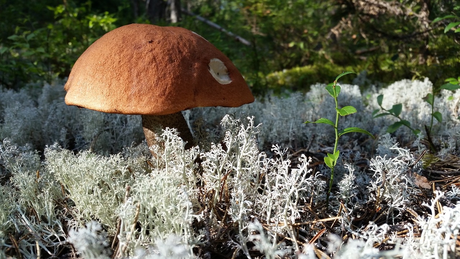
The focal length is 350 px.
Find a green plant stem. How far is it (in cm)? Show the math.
Position in the image: (335, 144)
Edges: (328, 203), (336, 82)
Size in the image = sqrt((336 - 328)^2 + (203 - 82)^2) = 121 px
True size ≈ 7.9 cm
Depth = focal length * true size / size in the image = 350 * 7.9 / 121 = 22.9 cm
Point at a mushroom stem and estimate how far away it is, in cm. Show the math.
Position in the image: (164, 122)
Edges: (142, 124), (189, 130)
Size in the image = sqrt((189 - 142)^2 + (130 - 124)^2) = 47 px
True size ≈ 3.8 cm
Depth = focal length * true size / size in the image = 350 * 3.8 / 47 = 28.3 cm
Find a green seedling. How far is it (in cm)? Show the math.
Position in the image: (340, 113)
Edges: (328, 203), (343, 72)
Size in the image = sqrt((343 - 328)^2 + (203 - 72)^2) = 132 px
True size ≈ 8.7 cm
Depth = focal length * true size / size in the image = 350 * 8.7 / 132 = 23.1 cm
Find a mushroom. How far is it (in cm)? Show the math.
Position in the image: (155, 78)
Edges: (70, 72), (246, 83)
Size in the image = sqrt((246 - 70)^2 + (83 - 72)^2) = 176 px
True size ≈ 11.6 cm
Depth = focal length * true size / size in the image = 350 * 11.6 / 176 = 23.1 cm
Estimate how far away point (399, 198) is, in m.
0.230
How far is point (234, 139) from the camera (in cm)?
25.4
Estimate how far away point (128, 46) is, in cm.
23.6
